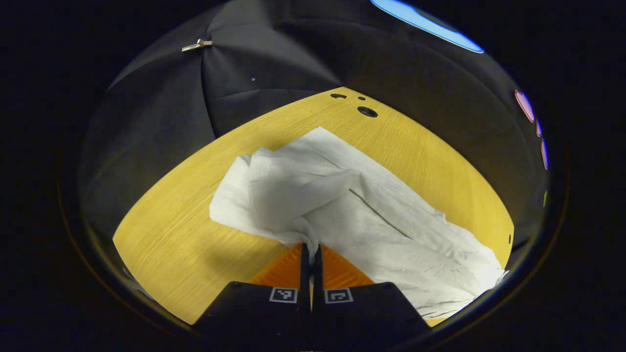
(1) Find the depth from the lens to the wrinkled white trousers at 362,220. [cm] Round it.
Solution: around 16 cm
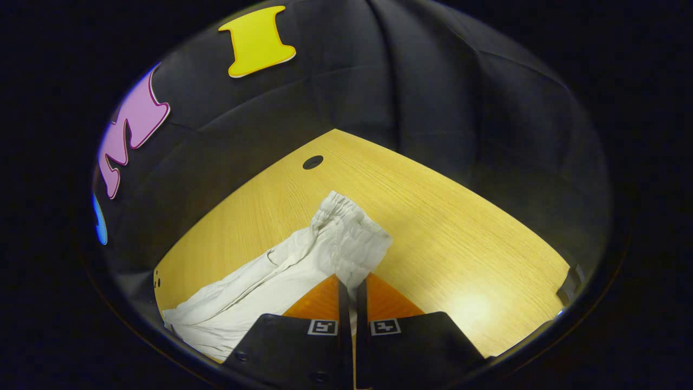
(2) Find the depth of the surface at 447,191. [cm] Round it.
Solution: around 21 cm
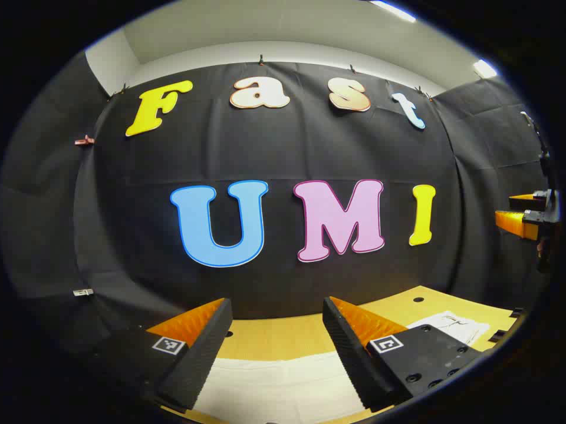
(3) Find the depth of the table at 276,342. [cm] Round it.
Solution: around 51 cm
